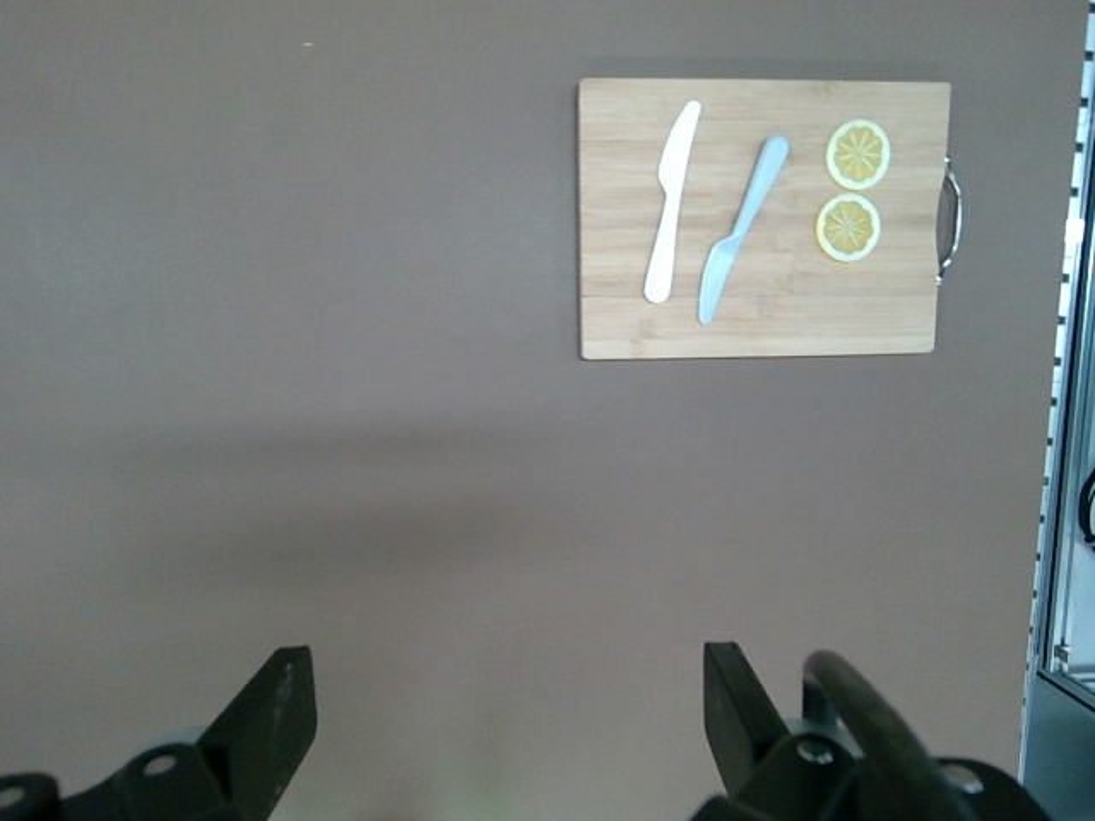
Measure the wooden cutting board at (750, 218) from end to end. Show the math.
True span ≈ 32.1 cm
Endpoints: (580, 218), (936, 218)
Apparent span = 936 - 580 = 356 px
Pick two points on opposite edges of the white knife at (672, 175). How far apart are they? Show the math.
True span ≈ 16.6 cm
Endpoints: (652, 301), (684, 107)
Apparent span = sqrt((684 - 652)^2 + (301 - 107)^2) = 197 px
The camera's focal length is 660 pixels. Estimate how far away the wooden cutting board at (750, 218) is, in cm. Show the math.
Depth = focal length * true span / apparent span = 660 * 32.1 / 356 = 59.5 cm
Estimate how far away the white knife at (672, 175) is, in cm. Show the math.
Depth = focal length * true span / apparent span = 660 * 16.6 / 197 = 55.6 cm
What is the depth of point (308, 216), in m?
0.57
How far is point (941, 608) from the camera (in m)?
0.65
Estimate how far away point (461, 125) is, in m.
0.56
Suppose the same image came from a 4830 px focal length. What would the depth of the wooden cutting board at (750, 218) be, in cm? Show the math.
Depth = focal length * true span / apparent span = 4830 * 32.1 / 356 = 435.5 cm
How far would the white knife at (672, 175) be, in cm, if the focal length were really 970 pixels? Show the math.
Depth = focal length * true span / apparent span = 970 * 16.6 / 197 = 81.7 cm
